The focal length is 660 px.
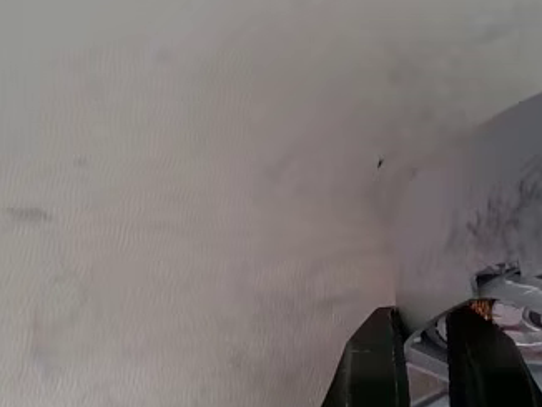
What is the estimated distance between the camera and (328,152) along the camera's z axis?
0.411ft

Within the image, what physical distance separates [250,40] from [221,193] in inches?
1.11

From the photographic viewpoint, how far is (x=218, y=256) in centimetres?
12.0

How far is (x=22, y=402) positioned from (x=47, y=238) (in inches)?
1.09

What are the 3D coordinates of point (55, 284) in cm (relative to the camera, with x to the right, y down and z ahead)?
(-3.5, 1.4, 11.4)

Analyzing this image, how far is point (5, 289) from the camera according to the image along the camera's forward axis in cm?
11.2

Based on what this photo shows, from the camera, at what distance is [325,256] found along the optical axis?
12.4cm

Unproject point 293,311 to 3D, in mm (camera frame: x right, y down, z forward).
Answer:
(4, 20, 123)

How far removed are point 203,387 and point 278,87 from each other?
0.06 m

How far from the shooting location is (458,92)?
13.4 centimetres

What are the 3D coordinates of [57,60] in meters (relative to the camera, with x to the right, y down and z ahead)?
(-0.034, -0.023, 0.114)

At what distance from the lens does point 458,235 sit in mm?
77

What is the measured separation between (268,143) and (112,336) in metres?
0.04

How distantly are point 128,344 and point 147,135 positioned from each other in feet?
0.12

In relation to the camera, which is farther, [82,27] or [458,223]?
[82,27]

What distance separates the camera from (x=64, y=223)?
4.48 inches

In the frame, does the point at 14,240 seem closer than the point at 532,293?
No

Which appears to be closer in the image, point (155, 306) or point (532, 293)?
point (532, 293)

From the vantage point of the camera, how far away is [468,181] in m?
0.08

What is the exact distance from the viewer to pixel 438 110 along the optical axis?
132mm
